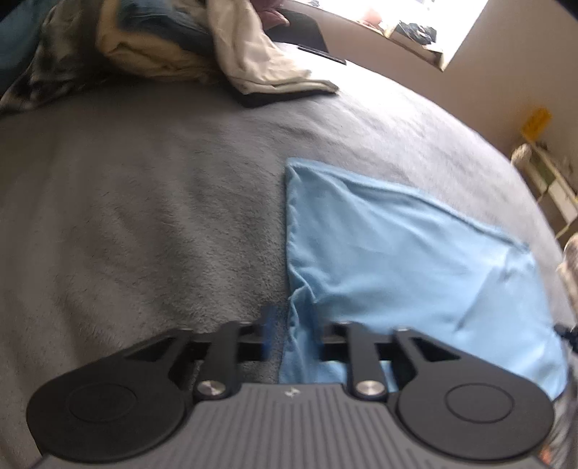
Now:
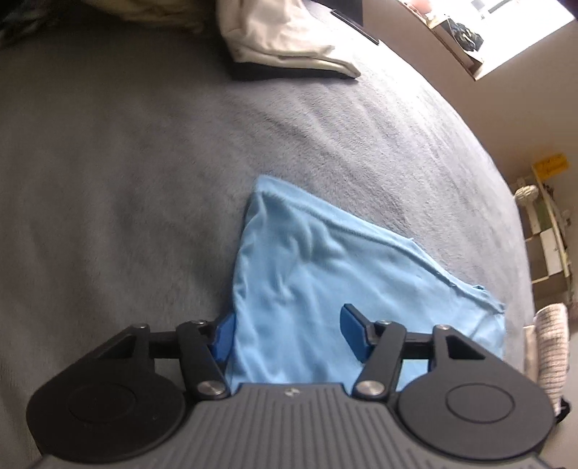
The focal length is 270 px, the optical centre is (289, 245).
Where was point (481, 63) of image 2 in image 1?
[441, 53]
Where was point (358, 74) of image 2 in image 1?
[337, 88]
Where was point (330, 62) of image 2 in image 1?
[312, 82]
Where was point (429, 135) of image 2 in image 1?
[412, 123]
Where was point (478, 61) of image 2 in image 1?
[438, 52]
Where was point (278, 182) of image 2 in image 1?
[302, 160]
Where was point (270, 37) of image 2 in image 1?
[262, 72]
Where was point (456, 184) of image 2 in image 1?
[448, 154]
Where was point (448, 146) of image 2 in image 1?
[431, 128]
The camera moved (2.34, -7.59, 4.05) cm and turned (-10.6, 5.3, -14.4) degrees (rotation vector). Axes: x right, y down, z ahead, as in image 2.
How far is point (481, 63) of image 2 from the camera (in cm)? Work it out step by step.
In image 1: (441, 53)
Lens distortion: too large to triangulate
Estimated depth ≈ 98.6 cm
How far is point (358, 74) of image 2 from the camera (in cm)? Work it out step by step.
In image 1: (337, 88)
Lens distortion: too large to triangulate
Estimated depth ≈ 34.1 cm
